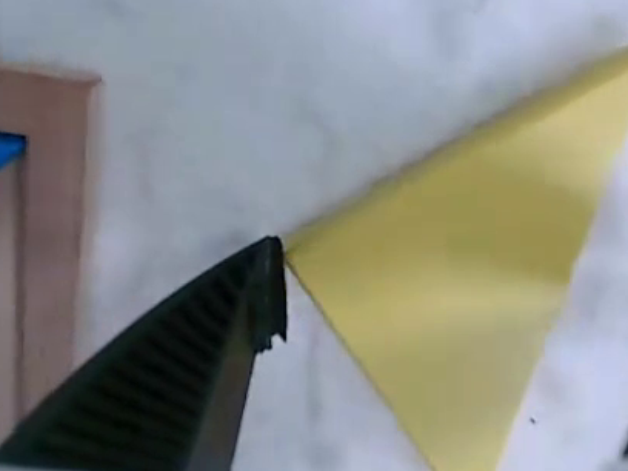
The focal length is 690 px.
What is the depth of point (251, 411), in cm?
13.9
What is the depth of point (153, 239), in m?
0.130
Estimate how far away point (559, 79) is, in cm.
11.9
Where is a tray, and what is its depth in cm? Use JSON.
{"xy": [54, 216], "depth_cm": 12.2}
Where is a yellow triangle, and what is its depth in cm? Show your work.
Position in the image: (477, 262)
Opposite edges: (349, 200), (567, 284)
Size in pixels = √((567 − 349)² + (284 − 200)²) = 234 px
Actual size ≈ 4.3 cm
Distance = focal length × actual size / size in pixels = 690 × 4.3 / 234 = 12.7 cm
